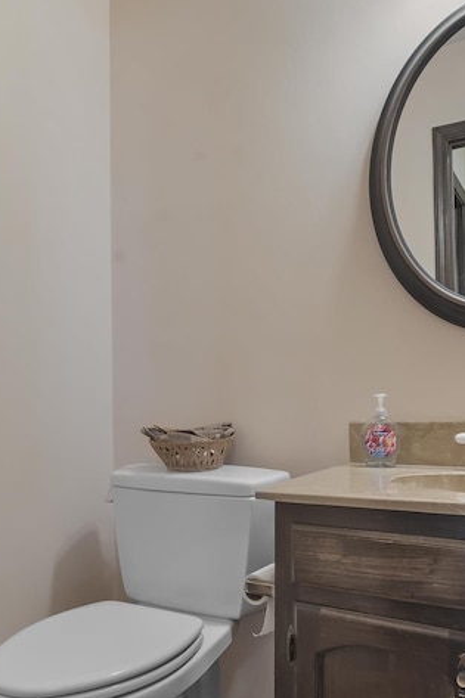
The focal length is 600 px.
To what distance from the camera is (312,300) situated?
5.52 ft

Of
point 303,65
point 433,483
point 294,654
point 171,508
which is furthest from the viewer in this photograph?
point 303,65

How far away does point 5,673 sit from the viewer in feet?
3.49

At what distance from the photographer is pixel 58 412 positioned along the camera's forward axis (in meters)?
1.82

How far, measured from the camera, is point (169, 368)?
190cm

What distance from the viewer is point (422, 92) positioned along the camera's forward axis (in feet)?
5.17

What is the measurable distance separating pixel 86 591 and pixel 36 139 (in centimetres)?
139

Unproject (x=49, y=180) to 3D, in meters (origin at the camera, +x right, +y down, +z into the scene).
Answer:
(-0.55, -0.49, 1.89)

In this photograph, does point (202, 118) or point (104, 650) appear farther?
point (202, 118)

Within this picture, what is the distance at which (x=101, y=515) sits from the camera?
1938 millimetres

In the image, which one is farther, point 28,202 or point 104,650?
point 28,202

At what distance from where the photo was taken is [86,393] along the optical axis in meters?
1.93

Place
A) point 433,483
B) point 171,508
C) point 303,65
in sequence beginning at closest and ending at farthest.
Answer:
point 433,483 < point 171,508 < point 303,65

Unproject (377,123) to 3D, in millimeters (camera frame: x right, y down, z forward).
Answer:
(377, -571, 1638)

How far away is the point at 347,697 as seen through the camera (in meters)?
0.98

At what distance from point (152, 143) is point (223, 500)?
1.22 meters

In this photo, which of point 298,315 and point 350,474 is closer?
point 350,474

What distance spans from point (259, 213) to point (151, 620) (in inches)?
45.3

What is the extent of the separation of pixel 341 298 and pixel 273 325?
21cm

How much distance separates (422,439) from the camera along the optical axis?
146 cm

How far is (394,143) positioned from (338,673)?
4.14 feet

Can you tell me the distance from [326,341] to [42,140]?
1038 mm

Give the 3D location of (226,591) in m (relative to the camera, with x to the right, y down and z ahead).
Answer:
(-0.01, 0.61, 1.42)
